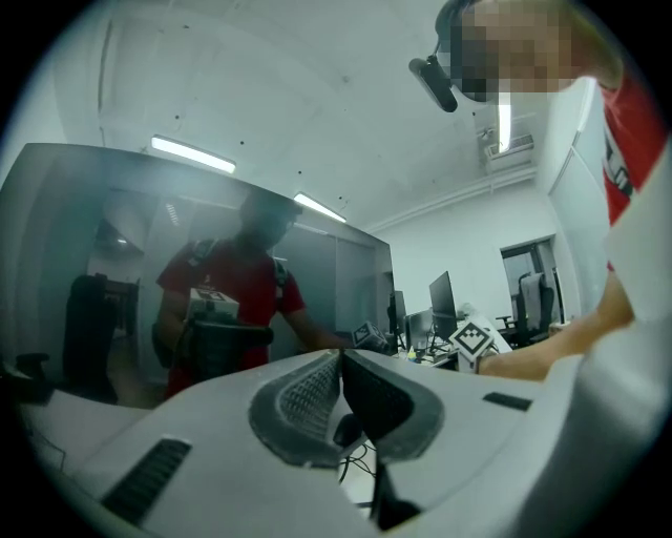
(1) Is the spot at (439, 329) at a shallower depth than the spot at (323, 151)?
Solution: Yes.
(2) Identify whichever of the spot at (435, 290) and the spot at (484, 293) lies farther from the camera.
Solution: spot at (484, 293)
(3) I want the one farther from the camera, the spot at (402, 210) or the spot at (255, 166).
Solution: spot at (402, 210)
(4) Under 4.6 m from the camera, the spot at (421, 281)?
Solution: Yes.
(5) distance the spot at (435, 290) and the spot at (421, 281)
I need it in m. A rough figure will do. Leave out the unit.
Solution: 2.2
